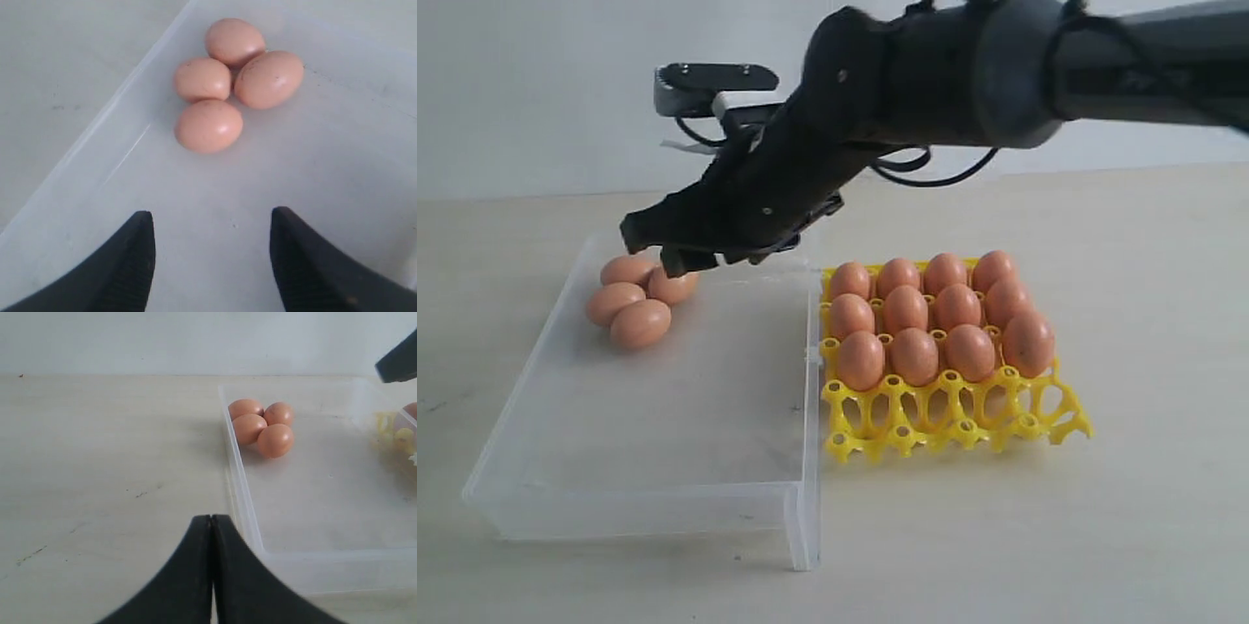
How far should the hand move laterally to line up with the eggs at <260, 430>?
right 0.067 m
Camera-to-eggs at <260, 430> range?
0.411 m
